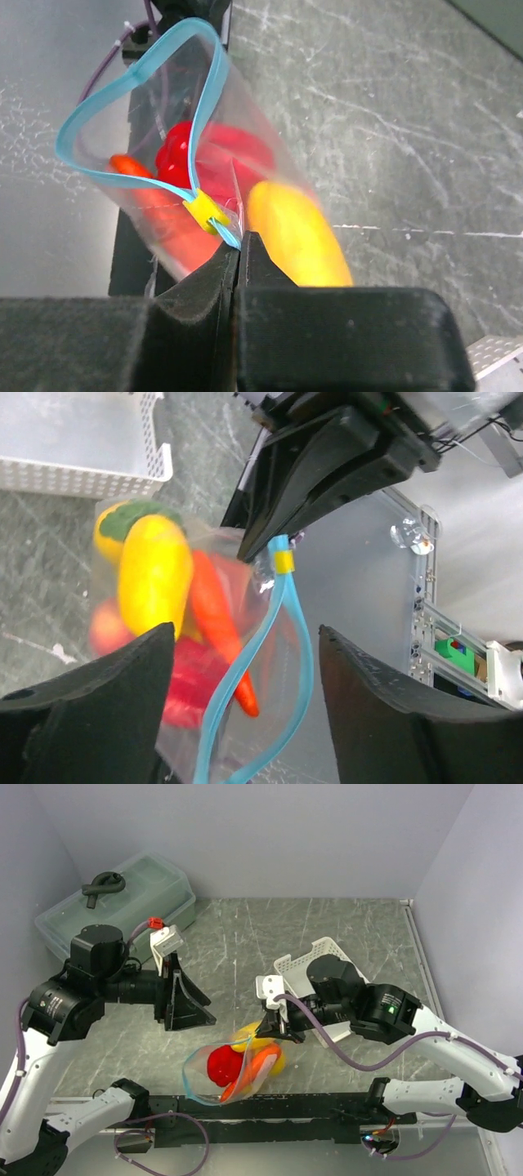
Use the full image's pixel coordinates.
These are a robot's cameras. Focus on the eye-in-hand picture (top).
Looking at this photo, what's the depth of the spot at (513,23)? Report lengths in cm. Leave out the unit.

50.0

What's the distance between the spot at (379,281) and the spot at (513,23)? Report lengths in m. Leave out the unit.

0.415

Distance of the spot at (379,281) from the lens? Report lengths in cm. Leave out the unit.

44.9

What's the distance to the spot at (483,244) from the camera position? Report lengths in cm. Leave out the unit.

46.8

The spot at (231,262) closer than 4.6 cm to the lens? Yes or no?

No.

